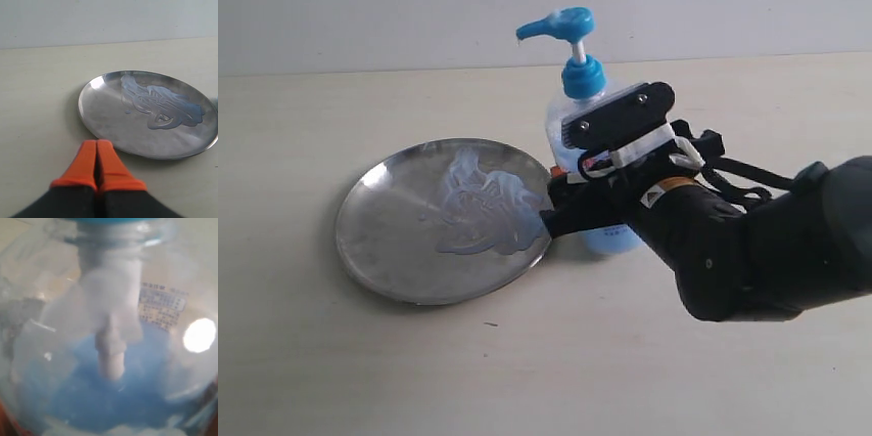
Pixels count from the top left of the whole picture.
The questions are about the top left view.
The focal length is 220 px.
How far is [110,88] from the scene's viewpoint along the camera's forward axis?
0.469 metres

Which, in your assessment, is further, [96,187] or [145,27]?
[145,27]

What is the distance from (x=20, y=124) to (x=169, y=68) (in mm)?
385

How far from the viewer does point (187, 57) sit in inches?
25.04

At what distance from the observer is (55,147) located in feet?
1.107

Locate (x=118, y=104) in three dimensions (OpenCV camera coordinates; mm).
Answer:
(19, -8, 427)

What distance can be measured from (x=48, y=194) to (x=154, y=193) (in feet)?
0.817

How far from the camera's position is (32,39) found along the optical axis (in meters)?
0.609

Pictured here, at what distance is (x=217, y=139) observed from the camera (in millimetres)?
381

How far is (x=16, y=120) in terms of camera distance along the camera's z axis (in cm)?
37.7

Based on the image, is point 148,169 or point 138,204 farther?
point 148,169

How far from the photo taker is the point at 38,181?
29.1 cm

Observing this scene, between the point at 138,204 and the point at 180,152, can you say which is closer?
the point at 138,204

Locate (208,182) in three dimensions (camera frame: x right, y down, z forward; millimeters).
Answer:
(131, 98, 313)

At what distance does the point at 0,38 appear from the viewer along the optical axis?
0.578 metres

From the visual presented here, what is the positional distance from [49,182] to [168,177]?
159mm

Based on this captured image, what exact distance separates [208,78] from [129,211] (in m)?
0.543

